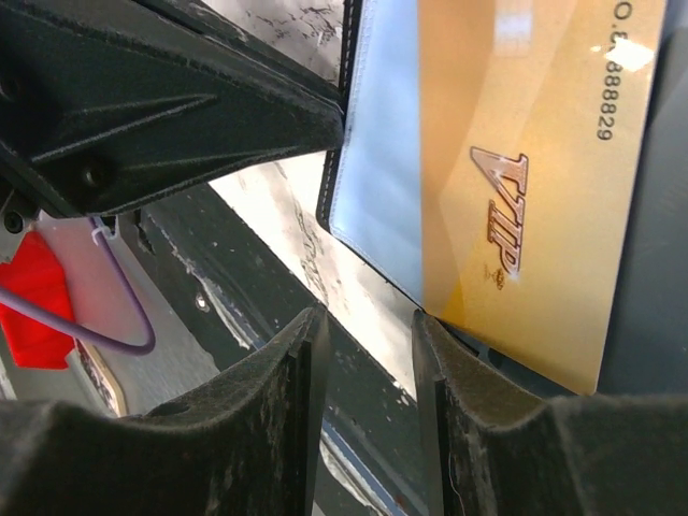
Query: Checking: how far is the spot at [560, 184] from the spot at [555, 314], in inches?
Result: roughly 1.2 inches
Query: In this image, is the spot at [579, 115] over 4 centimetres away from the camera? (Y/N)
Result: Y.
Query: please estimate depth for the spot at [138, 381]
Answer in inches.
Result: Depth: 20.0 inches.
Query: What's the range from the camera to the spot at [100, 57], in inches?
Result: The depth is 4.4 inches.
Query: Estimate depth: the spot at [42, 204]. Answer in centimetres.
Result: The camera is 13.8 centimetres from the spot at [42, 204].
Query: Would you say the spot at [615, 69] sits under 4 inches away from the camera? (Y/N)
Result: Y.
